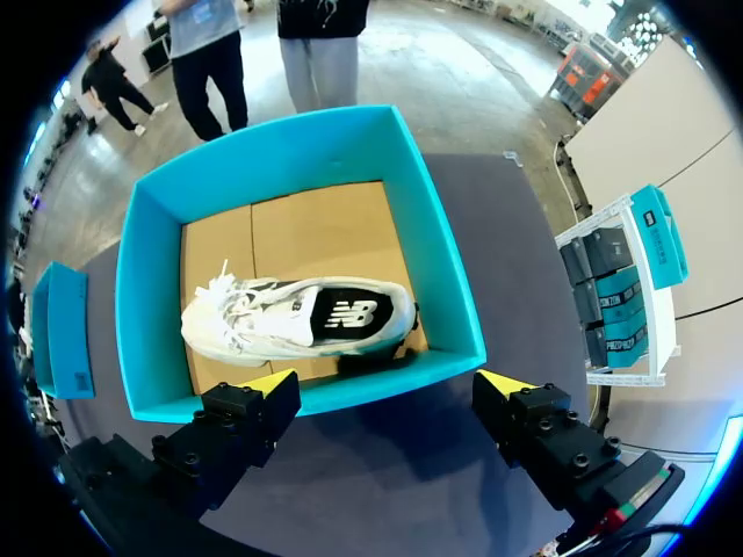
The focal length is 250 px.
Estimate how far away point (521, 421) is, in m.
0.063
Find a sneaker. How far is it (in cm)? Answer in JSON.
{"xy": [253, 322], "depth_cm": 20.3}
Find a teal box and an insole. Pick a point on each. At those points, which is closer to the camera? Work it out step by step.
Teal box: at (356, 144), depth ~ 28.0 cm
Insole: at (344, 312), depth ~ 21.7 cm
Compare the depths: 21.7 < 28.0
Closer to the camera: insole
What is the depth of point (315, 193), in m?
0.343
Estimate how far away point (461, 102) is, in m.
1.589
